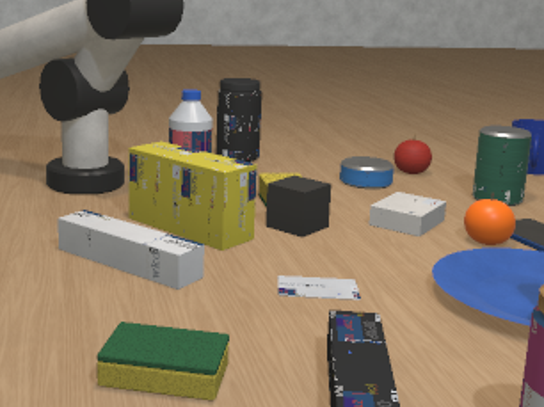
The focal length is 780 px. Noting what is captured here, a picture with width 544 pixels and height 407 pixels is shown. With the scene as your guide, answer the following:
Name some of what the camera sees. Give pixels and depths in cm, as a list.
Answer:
- box (192, 194): 95.5 cm

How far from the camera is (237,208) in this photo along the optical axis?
94.8 centimetres

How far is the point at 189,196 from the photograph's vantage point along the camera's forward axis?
0.959 m

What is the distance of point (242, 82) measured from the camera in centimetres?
133.4

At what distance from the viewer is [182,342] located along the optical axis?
2.138 feet

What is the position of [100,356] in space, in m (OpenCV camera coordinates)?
(-0.138, 0.122, 0.621)

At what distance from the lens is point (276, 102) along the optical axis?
6.610 feet

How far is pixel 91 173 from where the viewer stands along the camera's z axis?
3.703 feet

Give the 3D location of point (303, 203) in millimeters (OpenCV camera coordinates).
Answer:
(39, 0, 994)

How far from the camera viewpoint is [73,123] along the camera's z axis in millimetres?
1127

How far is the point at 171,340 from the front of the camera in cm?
65.3
